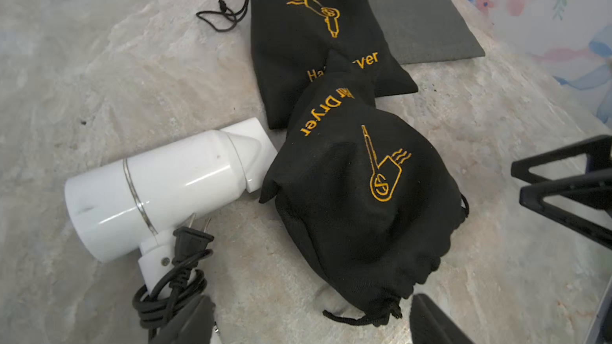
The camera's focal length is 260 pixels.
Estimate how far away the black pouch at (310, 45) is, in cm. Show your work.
Physical size ≈ 15.9 cm
Edges: (256, 76), (372, 11)
Apparent size = √((372 − 256)² + (76 − 11)²) = 133 px
Distance from the camera = focal length × physical size / apparent size = 260 × 15.9 / 133 = 31.1 cm
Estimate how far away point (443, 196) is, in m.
0.22
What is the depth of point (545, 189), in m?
0.20
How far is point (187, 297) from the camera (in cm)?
18.8
